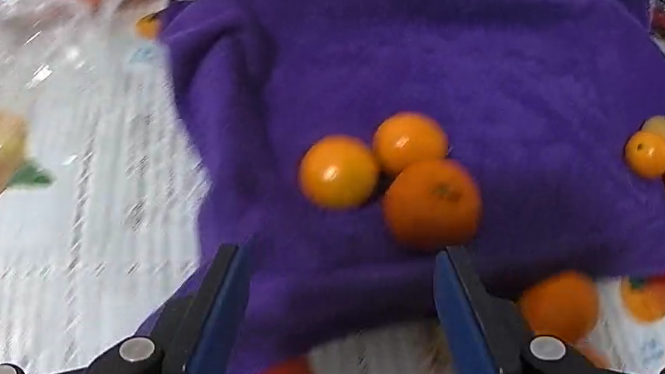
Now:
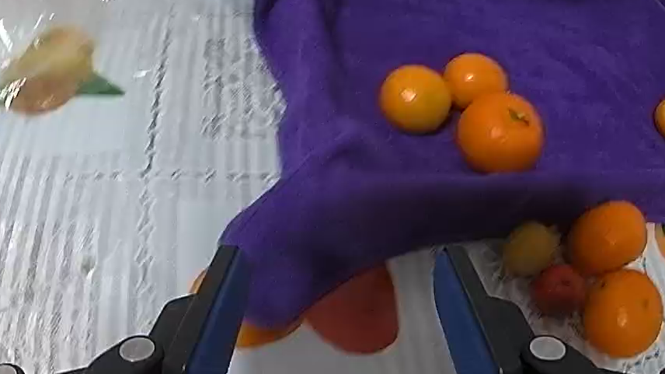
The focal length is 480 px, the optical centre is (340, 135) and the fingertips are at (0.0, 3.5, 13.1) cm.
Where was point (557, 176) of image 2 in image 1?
[507, 238]
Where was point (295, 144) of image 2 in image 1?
[210, 233]
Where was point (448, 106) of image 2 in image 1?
[375, 178]
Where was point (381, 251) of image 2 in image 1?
[303, 339]
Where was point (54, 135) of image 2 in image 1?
out of view
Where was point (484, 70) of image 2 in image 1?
[418, 132]
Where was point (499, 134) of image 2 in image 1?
[428, 210]
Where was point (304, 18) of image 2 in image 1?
[222, 91]
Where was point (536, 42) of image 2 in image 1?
[490, 81]
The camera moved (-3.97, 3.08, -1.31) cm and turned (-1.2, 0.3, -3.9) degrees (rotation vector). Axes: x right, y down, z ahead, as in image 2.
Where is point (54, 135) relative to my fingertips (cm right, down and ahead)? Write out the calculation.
Match in image 1: out of view, so can't triangulate
Depth ~ 20.4 cm
Right of the camera ~ -14.0 cm
Down from the camera ~ 0.0 cm
From the fingertips = (right, down, depth) - fingertips = (-14.0, 0.0, 20.4) - (0.0, 3.5, 13.1) = (-14.0, -3.5, 7.3) cm
Between the fingers? no
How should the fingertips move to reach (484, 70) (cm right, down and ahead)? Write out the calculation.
Match in image 1: (418, 132)
Lens distortion: too large to triangulate
Depth ~ 24.2 cm
Right of the camera ~ 7.5 cm
Down from the camera ~ -3.4 cm
From the fingertips = (right, down, depth) - fingertips = (7.5, -3.4, 24.2) - (0.0, 3.5, 13.1) = (7.5, -6.9, 11.1) cm
Between the fingers? no
